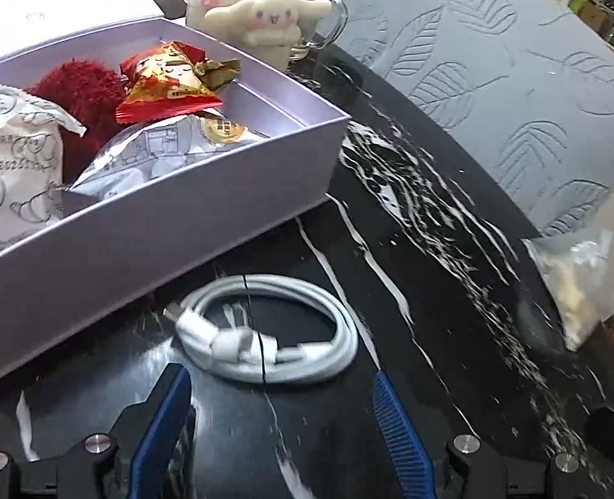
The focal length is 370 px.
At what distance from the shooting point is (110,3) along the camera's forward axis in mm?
238

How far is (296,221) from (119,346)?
0.378ft

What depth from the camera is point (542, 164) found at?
14.19 inches

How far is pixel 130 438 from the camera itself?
2.87 inches

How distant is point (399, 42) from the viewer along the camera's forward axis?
470 mm

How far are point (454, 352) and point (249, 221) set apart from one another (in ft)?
0.403

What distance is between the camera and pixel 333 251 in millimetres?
197

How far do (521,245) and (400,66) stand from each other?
13.63 inches

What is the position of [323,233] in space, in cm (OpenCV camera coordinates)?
(0.9, -0.9, 20.4)

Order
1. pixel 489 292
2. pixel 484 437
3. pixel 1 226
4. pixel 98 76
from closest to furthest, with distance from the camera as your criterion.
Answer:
pixel 1 226
pixel 484 437
pixel 98 76
pixel 489 292

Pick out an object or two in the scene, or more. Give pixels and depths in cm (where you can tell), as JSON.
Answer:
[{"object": "coiled white cable", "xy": [273, 328]}, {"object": "open lilac box", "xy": [137, 253], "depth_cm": 13.5}, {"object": "black marble table", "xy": [430, 242], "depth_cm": 22.1}, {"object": "red snack packet", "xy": [173, 80], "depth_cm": 15.8}, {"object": "silver packet", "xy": [159, 151], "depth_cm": 16.0}]

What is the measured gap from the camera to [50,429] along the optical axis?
0.103 metres

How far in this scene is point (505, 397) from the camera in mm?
160

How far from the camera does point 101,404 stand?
0.117 meters

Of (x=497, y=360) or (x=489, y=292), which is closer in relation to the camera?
(x=497, y=360)

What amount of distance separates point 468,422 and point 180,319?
0.138 m

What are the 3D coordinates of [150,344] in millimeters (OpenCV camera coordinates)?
(-65, 39, 139)

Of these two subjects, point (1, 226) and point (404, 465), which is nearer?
point (404, 465)
